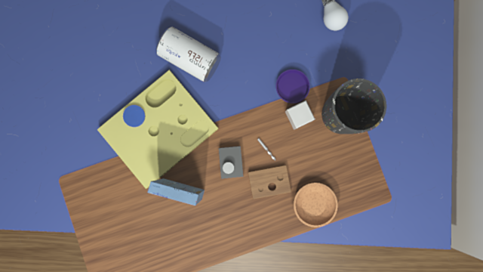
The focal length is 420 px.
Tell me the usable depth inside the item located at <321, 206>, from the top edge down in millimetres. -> 22
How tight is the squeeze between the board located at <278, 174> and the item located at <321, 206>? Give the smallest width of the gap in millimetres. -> 13
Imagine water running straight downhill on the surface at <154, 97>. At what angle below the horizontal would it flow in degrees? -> 0
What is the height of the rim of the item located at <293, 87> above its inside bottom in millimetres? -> 10
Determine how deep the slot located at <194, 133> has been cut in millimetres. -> 5
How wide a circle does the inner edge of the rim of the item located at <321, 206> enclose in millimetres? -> 83
